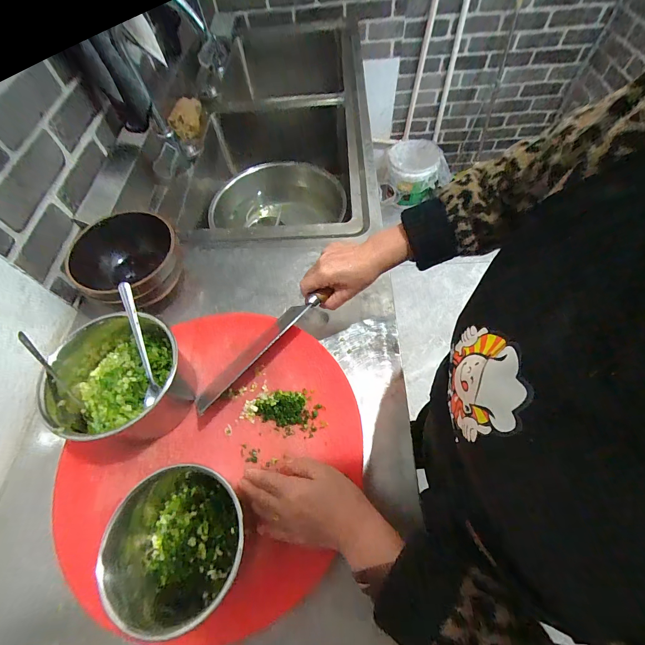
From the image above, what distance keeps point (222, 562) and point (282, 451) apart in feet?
0.428

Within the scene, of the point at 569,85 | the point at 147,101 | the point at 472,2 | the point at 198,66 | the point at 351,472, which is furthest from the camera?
the point at 569,85

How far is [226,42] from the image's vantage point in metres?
1.060

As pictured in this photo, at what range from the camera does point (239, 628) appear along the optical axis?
334 mm

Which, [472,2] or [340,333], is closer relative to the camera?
[340,333]

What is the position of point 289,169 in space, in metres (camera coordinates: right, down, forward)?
(-0.103, -0.484, 1.001)

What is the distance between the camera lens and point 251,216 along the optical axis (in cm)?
100.8

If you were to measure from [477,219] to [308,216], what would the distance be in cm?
70.5

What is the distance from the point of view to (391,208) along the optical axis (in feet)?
5.325

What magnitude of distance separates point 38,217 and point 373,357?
0.609m

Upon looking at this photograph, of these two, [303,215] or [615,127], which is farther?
[303,215]

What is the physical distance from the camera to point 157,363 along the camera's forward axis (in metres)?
0.427

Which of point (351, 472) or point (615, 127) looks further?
point (351, 472)

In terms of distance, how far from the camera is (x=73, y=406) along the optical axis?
0.422 meters

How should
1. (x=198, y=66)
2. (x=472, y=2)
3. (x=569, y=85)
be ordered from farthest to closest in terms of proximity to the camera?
(x=569, y=85)
(x=472, y=2)
(x=198, y=66)

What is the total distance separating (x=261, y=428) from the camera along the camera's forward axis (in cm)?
43.7

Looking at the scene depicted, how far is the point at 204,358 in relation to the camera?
1.600 feet

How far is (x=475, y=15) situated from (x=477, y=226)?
137.2 centimetres

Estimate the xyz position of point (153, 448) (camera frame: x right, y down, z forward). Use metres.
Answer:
(-0.231, 0.173, 0.430)

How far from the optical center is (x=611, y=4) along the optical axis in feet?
4.005

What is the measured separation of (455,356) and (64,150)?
0.775 meters

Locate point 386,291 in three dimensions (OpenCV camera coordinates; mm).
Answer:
(113, -55, 558)

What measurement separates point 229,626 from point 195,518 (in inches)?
4.45
